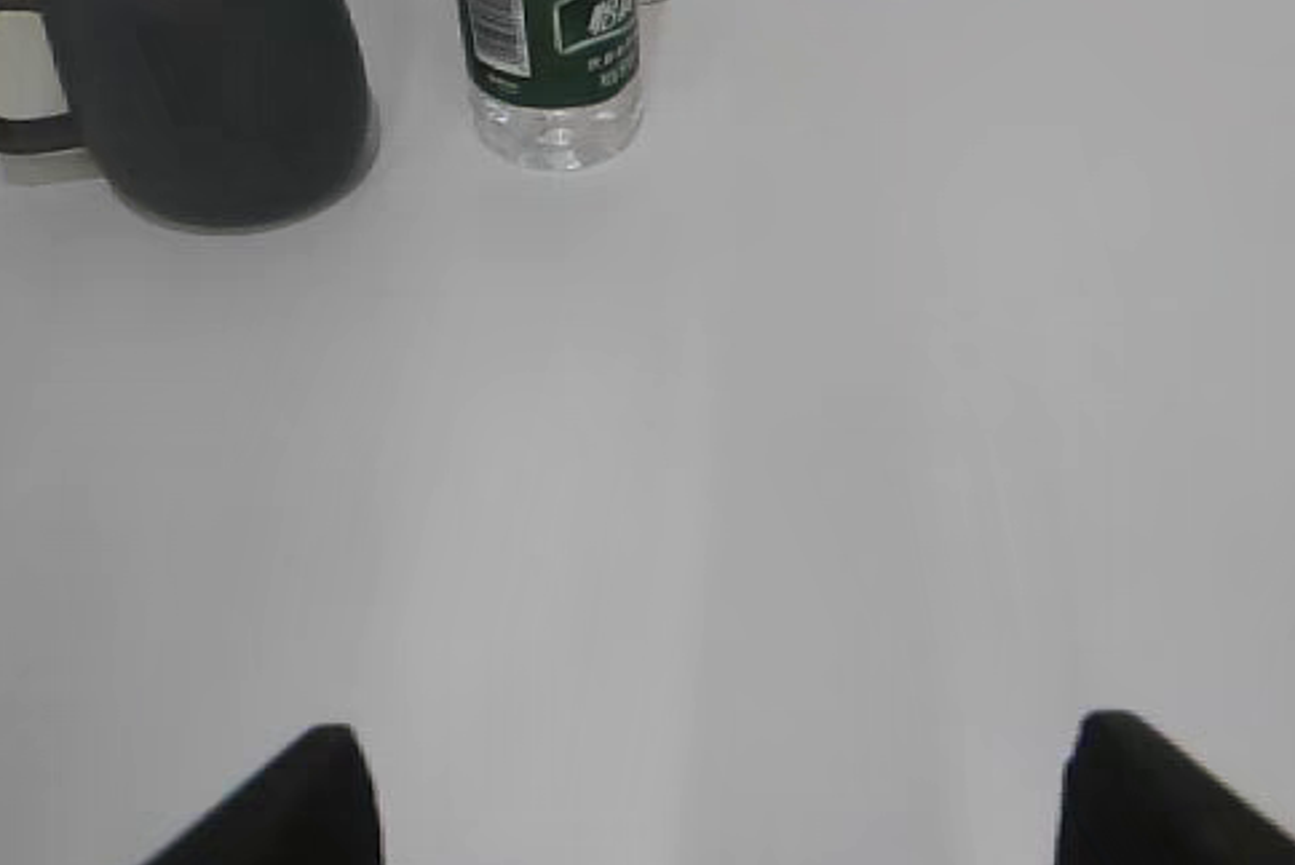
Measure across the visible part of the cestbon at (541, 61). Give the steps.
True size ≈ 5.4 cm
Endpoints: (467, 65), (640, 56)
Apparent size = √((640 − 467)² + (65 − 56)²) = 173 px
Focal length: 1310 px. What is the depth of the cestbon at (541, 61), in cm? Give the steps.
Depth = focal length × true size ÷ apparent size = 1310 × 5.4 ÷ 173 = 40.9 cm
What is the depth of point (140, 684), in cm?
30.7
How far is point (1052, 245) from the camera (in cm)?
40.4
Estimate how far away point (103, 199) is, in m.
0.41
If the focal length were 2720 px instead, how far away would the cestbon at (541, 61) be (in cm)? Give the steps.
Depth = focal length × true size ÷ apparent size = 2720 × 5.4 ÷ 173 = 84.9 cm
